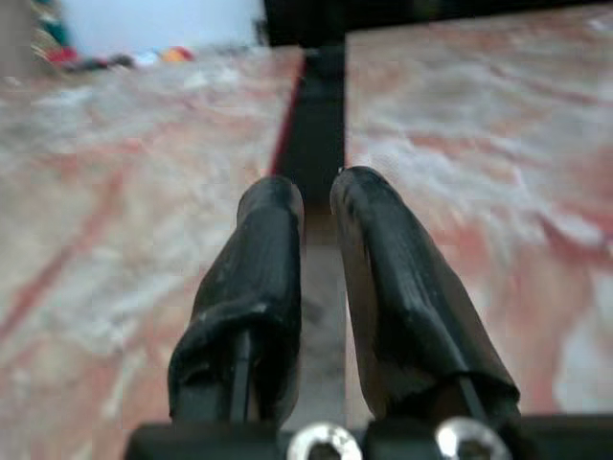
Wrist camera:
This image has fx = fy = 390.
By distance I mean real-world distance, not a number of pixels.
line length pixel (89,209) to pixel (75,281): 10.1 centimeters.
est. distance pixel (506,121) to pixel (58,384): 42.0 centimeters.
estimated 3D distance, pixel (144,388) to pixel (576,210): 29.0 centimeters.
distance camera to pixel (576,210): 26.4 centimeters.
pixel (506,121) rearward offset from pixel (75,281): 11.8 centimeters.
pixel (89,209) z-depth: 34.7 centimeters.
